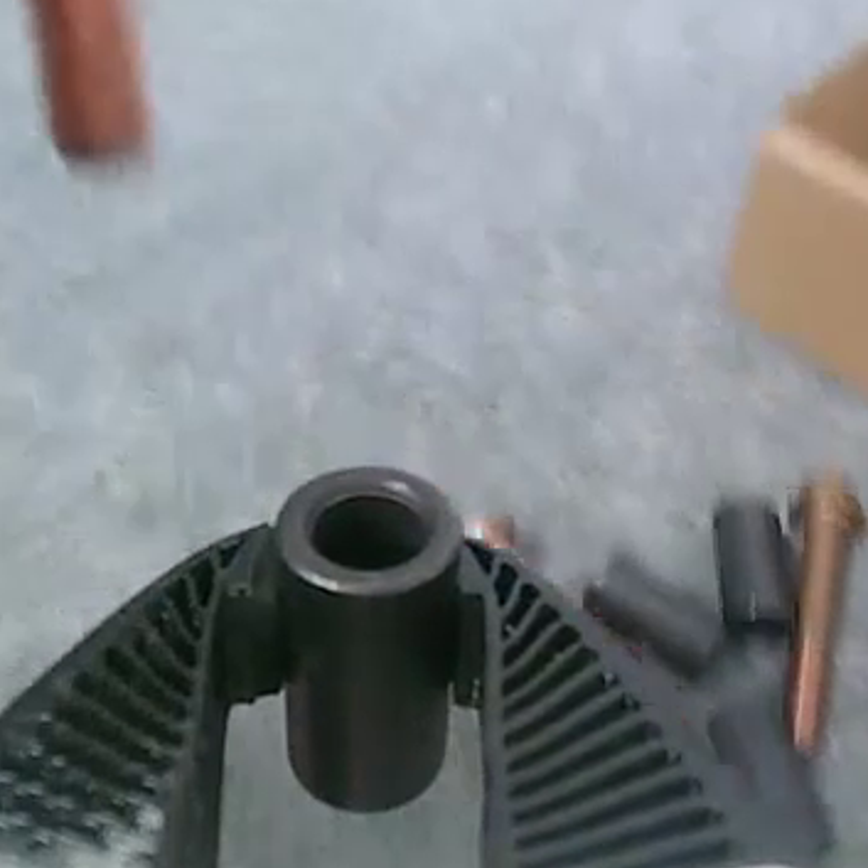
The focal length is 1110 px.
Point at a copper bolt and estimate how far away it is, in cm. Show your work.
Location: (829, 512)
Endpoints: (821, 744), (831, 476)
Size in the image = sqrt((831 - 821)^2 + (744 - 476)^2) = 268 px
Real size: about 7.2 cm
Depth = focal length * real size / size in the image = 1110 * 7.2 / 268 = 29.8 cm
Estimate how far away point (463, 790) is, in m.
0.264
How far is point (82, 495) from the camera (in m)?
0.317
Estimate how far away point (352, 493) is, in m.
0.125
